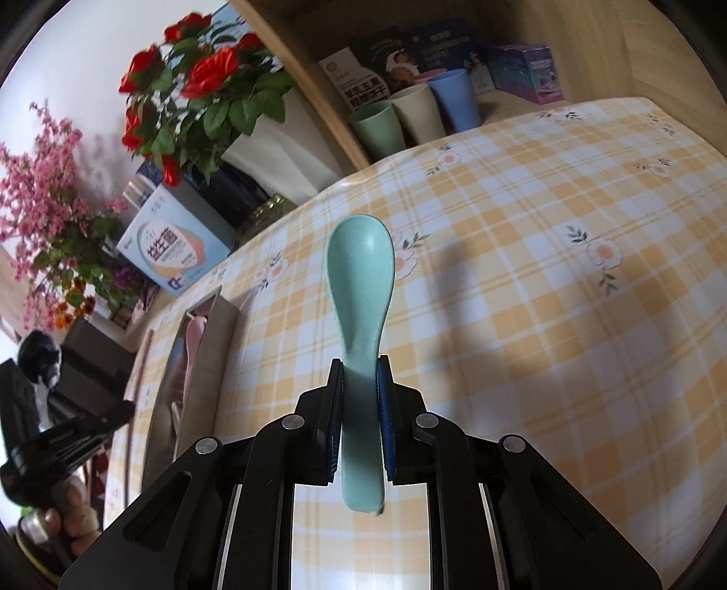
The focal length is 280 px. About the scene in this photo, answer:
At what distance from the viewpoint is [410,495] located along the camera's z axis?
0.422 feet

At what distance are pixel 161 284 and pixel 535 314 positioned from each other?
821 millimetres

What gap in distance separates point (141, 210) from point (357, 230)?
0.603 m

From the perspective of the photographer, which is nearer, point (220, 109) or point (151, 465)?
point (151, 465)

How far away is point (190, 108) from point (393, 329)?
1.161 ft

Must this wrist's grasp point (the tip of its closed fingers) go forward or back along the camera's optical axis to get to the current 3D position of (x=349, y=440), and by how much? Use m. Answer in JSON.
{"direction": "back", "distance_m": 0.028}

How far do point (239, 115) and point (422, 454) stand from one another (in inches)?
13.69

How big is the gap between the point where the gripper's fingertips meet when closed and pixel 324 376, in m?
0.091

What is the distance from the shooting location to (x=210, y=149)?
1.102ft

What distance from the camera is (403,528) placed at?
0.384ft

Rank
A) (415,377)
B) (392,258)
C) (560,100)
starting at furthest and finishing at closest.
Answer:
(560,100) > (415,377) > (392,258)

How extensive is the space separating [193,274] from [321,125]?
487 mm

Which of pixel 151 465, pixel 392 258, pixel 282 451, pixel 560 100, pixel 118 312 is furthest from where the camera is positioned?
pixel 118 312

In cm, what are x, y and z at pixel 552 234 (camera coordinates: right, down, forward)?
(15.1, -5.2, 17.6)

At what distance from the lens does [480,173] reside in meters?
0.264

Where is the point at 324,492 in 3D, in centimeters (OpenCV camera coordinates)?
(-2.2, 12.5, 15.3)

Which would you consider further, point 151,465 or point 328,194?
point 328,194

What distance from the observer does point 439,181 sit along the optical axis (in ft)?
0.956

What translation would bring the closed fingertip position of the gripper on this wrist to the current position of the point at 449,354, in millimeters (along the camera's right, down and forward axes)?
(57, -3, 42)

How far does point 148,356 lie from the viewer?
0.482 m

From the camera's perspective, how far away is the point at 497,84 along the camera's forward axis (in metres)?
0.437

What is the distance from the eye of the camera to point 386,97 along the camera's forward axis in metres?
0.443

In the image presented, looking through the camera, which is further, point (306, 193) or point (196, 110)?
point (306, 193)

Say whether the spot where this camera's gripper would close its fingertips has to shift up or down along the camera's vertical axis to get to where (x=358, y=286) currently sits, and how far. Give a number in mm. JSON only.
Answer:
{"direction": "up", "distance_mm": 44}

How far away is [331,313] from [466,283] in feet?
0.392

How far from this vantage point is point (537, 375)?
13.2 cm

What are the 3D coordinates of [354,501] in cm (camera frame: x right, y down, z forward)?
(-0.2, 8.1, 9.2)
